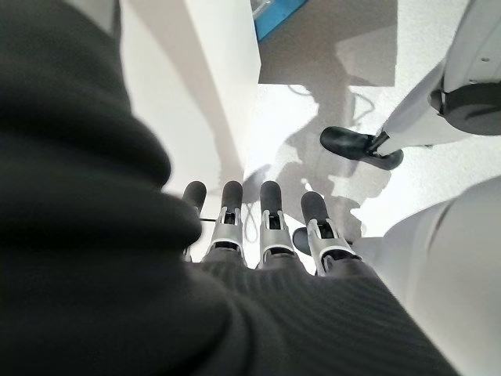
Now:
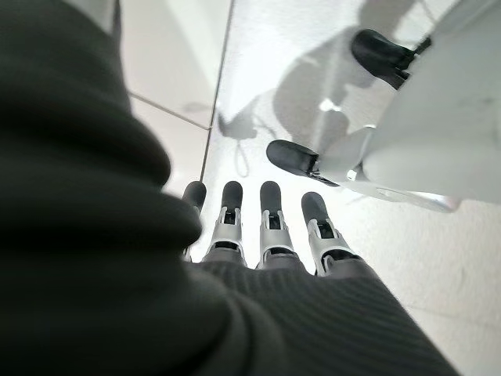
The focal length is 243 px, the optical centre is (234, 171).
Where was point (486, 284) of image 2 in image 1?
out of view
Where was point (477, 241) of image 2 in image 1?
out of view
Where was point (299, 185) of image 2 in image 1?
hidden
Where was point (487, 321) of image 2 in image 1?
out of view
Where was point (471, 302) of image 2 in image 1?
out of view
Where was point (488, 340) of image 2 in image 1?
out of view
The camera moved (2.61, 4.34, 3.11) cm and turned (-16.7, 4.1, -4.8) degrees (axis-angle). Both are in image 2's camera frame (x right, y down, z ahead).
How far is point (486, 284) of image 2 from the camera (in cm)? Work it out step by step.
In image 1: out of view, so can't triangulate
Estimated depth ≈ 53.1 cm
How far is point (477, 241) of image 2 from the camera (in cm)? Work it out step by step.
In image 1: out of view, so can't triangulate
Estimated depth ≈ 53.2 cm
